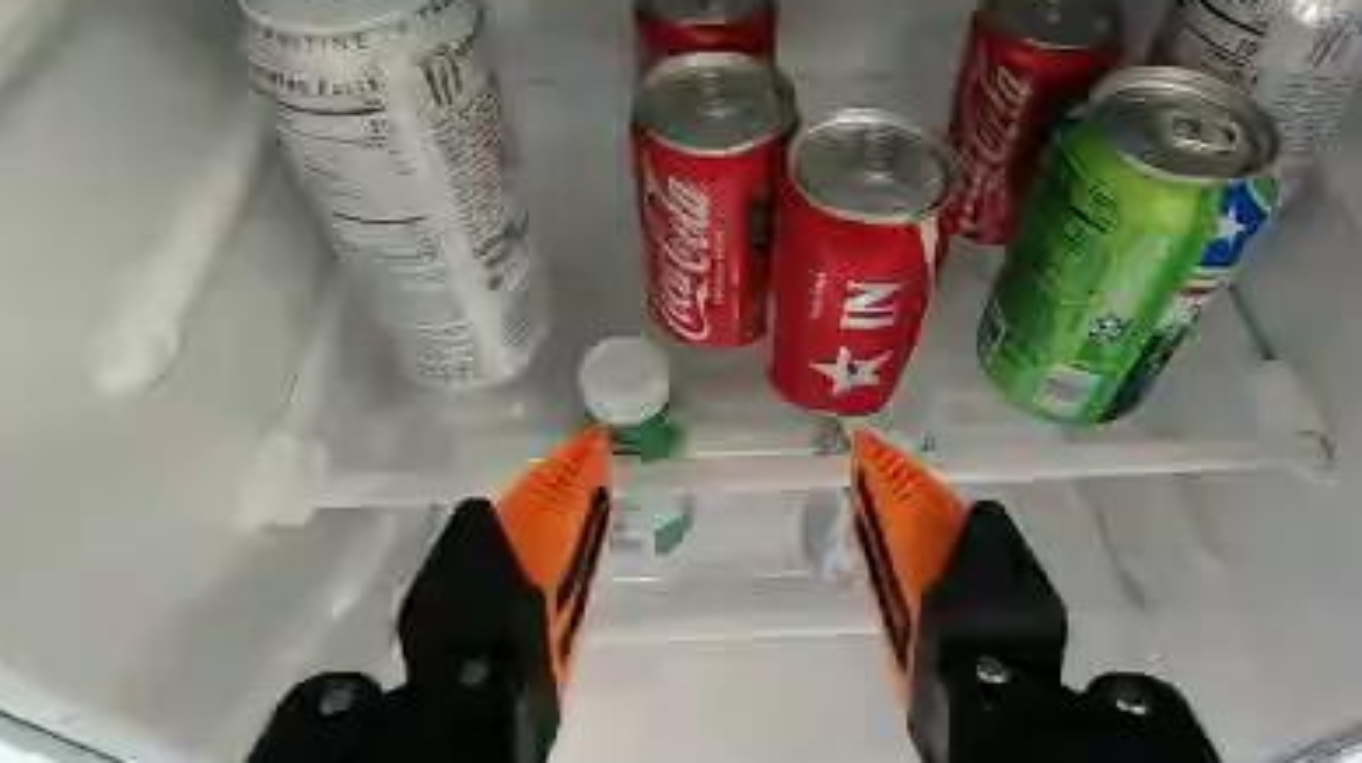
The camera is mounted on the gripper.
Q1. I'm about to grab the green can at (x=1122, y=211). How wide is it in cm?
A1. 5.2 cm

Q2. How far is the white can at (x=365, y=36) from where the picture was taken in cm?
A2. 21.1 cm

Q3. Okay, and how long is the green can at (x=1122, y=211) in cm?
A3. 12.5 cm

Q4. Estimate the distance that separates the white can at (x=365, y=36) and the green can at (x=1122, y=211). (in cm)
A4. 21.1 cm

